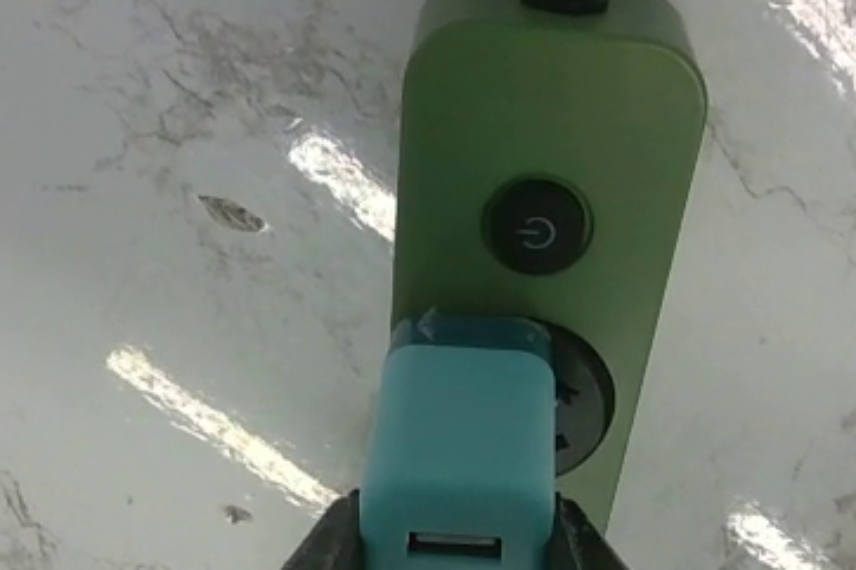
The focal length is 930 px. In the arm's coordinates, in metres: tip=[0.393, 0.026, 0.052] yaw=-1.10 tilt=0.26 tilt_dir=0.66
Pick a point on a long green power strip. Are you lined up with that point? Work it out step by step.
Long green power strip: pixel (627, 107)
Spot straight below the gripper: (456, 519)
Error right in the image ≈ 0.025 m
Error up in the image ≈ 0.059 m
Image right, in the arm's axes = (cos(yaw), sin(yaw)) = (cos(-1.10), sin(-1.10)) = (0.454, -0.891)
Image up, in the arm's axes = (-sin(yaw), cos(yaw)) = (0.891, 0.454)
Move = error right * image right + error up * image up = 0.025 * (0.454, -0.891) + 0.059 * (0.891, 0.454) = (0.064, 0.005) m
Target = tip + move = (0.393, 0.026) + (0.064, 0.005) = (0.457, 0.031) m
Distance to move = sqrt(0.064^2 + 0.005^2) = 0.064 m
Lined up (within 0.02 m)? 0.064 >= 0.02, so no
